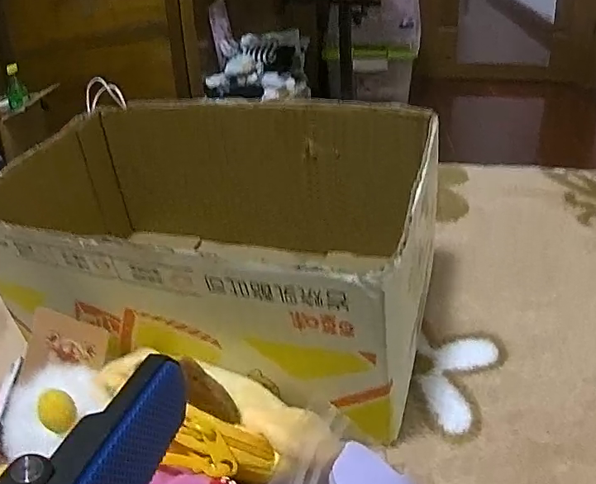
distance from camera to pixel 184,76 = 4.5 feet
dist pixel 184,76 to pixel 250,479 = 4.4 feet
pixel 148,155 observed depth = 1.2 feet
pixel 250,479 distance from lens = 0.6 feet
